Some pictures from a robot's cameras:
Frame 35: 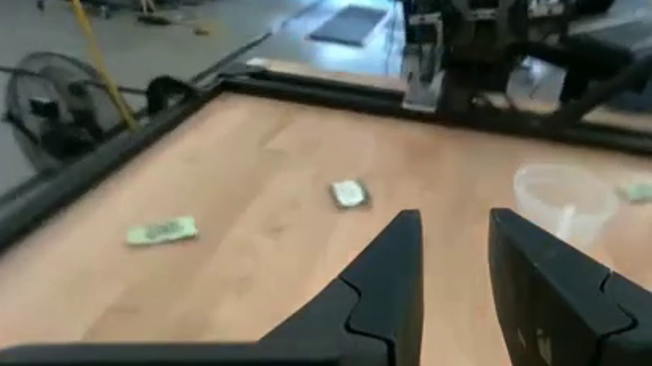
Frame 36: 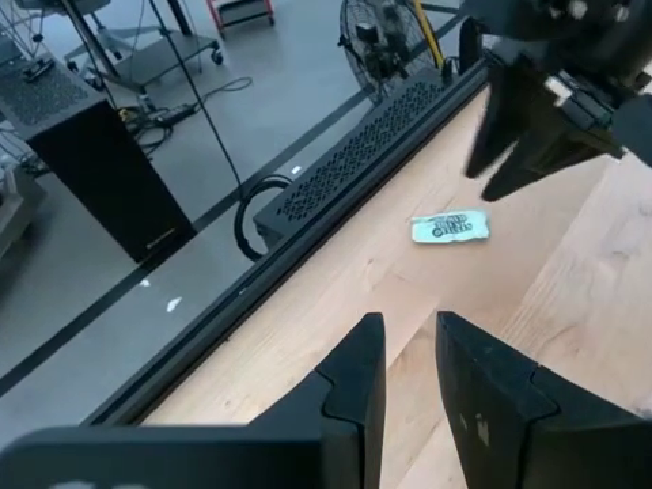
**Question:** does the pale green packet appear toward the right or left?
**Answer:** right

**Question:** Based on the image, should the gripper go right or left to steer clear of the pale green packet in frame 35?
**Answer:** right

